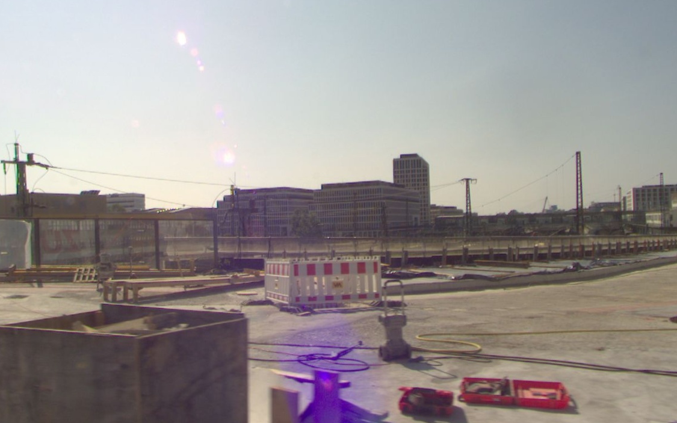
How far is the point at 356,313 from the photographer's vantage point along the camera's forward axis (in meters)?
12.5

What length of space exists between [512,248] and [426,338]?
1915 cm

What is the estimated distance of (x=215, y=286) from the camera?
18.3 m

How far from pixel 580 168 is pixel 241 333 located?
2961 inches

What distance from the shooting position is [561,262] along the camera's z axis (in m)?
28.4

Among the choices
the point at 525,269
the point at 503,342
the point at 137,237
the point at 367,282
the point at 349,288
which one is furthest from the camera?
the point at 525,269

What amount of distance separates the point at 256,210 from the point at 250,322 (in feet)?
54.1

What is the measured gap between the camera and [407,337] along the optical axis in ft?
28.8

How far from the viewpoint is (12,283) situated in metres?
17.6

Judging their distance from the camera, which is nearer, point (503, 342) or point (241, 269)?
point (503, 342)

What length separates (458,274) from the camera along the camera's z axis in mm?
21243

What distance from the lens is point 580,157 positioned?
77.6m

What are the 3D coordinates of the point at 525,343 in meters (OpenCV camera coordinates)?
(2.45, 1.70, 8.18)

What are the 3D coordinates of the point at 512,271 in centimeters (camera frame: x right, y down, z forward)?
(608, 208, 2187)

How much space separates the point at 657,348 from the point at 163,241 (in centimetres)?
1562

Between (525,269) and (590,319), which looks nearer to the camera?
(590,319)

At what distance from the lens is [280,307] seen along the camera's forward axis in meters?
14.0

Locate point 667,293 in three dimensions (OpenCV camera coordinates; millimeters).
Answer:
(8798, 2167, 17138)

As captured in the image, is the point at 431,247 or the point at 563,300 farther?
the point at 431,247

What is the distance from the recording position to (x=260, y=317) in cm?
1190

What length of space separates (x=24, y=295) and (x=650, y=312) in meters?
15.1

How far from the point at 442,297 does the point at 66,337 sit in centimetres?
1064

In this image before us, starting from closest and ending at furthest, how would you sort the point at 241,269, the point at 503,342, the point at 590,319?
the point at 503,342
the point at 590,319
the point at 241,269
